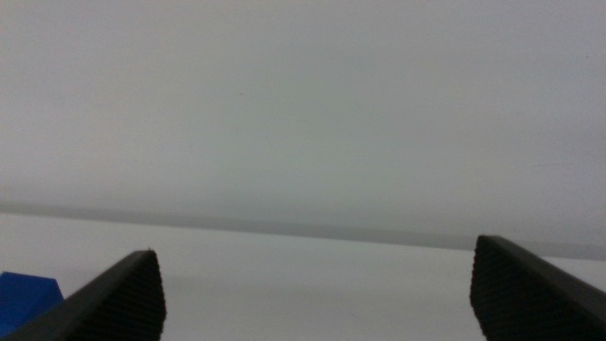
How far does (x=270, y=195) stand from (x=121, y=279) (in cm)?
57.9

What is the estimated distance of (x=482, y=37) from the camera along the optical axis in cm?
51.5

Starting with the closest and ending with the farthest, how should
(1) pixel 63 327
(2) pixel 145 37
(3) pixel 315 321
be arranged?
(1) pixel 63 327
(3) pixel 315 321
(2) pixel 145 37

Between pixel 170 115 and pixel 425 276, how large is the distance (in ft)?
1.394

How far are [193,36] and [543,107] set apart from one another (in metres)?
0.461

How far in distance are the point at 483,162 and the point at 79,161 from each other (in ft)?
2.019

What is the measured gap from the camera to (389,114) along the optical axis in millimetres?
583

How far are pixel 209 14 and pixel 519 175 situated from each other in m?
0.476

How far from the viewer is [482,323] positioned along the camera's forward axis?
11.5 cm

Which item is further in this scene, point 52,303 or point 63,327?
point 52,303

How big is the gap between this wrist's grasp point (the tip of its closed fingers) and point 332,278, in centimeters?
47.5

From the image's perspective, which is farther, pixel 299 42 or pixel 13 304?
pixel 299 42

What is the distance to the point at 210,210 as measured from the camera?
709mm

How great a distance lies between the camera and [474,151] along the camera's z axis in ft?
1.962

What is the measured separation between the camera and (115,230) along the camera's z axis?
2.158ft

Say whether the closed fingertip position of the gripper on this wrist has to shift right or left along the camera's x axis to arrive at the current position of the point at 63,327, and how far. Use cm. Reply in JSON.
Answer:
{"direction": "left", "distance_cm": 5.1}

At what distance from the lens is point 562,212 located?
635 mm

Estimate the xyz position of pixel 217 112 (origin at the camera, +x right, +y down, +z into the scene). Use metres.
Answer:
(-0.114, -0.086, 0.612)

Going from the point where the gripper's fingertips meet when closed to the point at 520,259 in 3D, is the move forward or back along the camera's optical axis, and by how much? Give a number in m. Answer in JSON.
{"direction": "back", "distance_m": 0.020}

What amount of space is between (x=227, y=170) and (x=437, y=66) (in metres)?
0.337

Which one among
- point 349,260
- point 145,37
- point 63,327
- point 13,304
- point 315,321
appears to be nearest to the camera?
point 63,327

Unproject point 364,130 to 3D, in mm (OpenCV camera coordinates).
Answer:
(95, -60, 600)

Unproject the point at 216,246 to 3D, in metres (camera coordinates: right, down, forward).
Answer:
(-0.119, 0.109, 0.632)

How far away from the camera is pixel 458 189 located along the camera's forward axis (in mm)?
635

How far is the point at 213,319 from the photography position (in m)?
0.512

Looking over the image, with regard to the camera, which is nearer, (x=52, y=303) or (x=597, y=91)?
(x=52, y=303)

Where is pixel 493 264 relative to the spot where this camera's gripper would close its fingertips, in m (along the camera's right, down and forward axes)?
(0.041, -0.010, -0.014)
